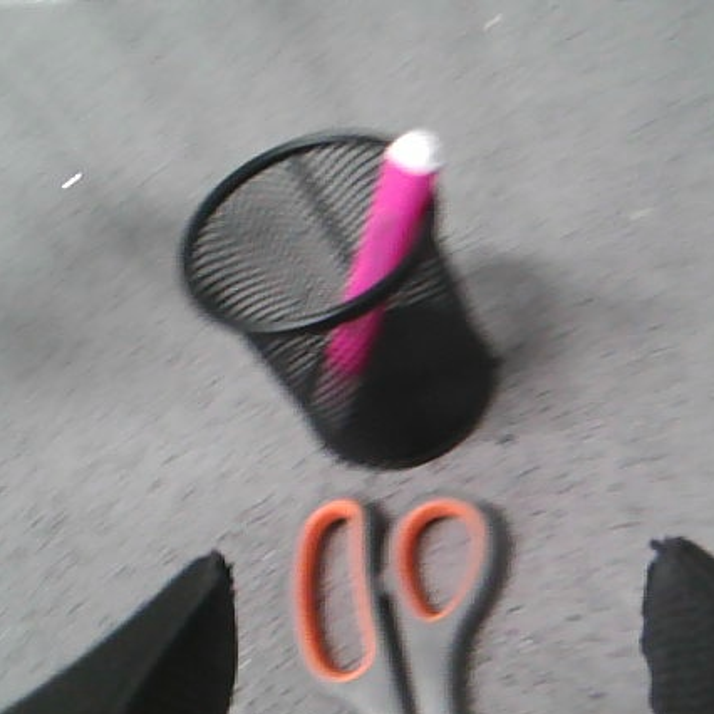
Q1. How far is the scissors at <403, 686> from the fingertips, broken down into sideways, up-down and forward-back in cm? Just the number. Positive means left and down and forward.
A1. [+1.3, +11.1, +11.3]

